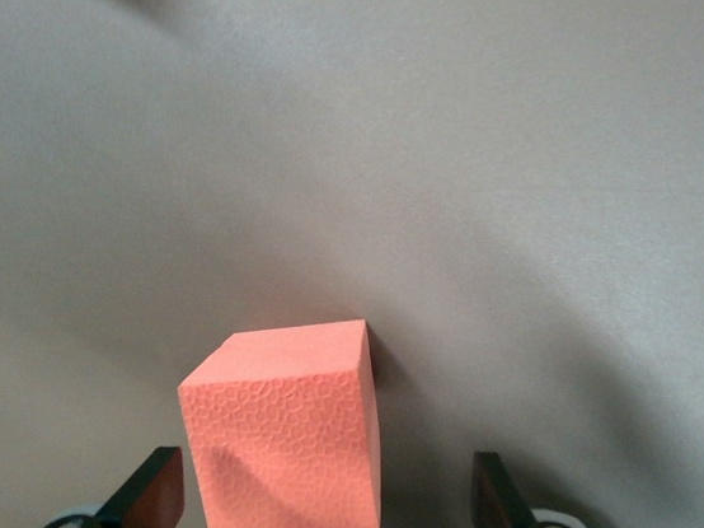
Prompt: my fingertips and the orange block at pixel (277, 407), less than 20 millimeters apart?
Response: No

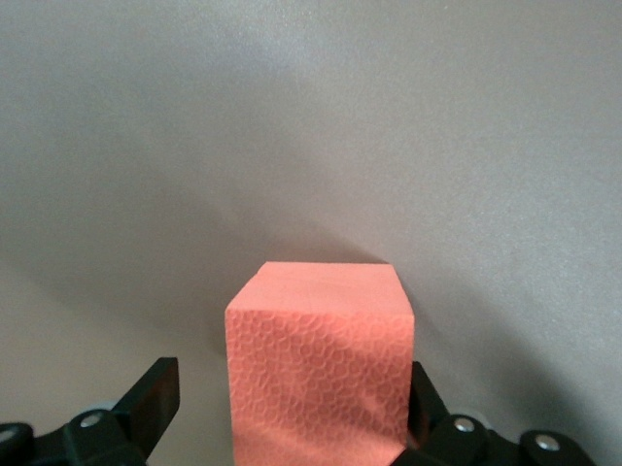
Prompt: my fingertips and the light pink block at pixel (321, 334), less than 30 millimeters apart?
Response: No

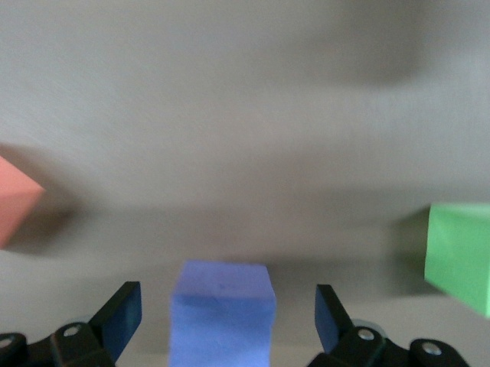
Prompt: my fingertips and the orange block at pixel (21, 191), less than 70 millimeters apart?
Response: No

